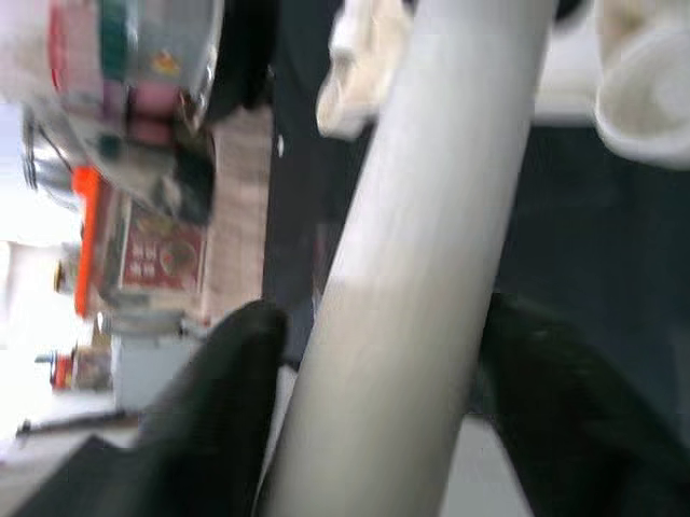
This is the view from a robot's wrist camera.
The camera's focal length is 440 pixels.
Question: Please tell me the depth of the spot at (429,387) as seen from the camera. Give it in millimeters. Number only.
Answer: 77

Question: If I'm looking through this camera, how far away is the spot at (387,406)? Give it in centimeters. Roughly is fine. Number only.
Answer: 7

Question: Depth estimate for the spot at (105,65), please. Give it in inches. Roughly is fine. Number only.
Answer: 32

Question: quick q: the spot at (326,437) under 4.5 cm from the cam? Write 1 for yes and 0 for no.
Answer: 0

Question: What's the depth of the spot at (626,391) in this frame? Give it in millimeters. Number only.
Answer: 65

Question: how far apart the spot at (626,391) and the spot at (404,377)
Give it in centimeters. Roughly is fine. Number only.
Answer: 3

